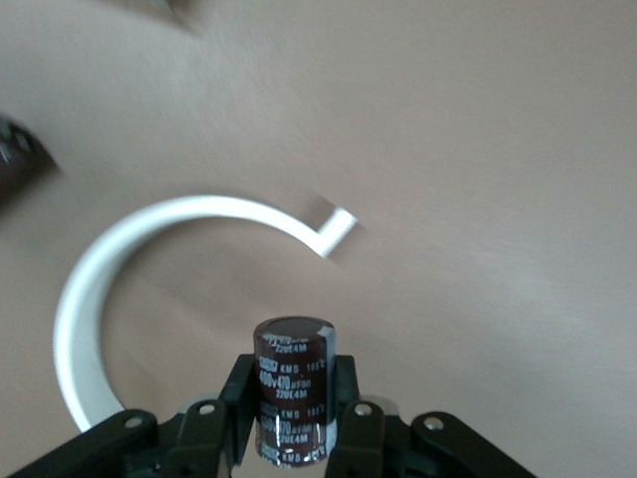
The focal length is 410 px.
- I want the one farther from the camera, pixel (90, 311) or the dark brown electrolytic capacitor at (292, 386). Reply in plain English.
- I'd go with pixel (90, 311).
- Which one is closer up, pixel (232, 427) or pixel (273, 53)? Reply in plain English.
- pixel (232, 427)
- Given 6 in, is pixel (96, 461) nearer the camera than that?
- yep
- Tell me if pixel (478, 428) is nearer to the camera than 20 in.
- yep
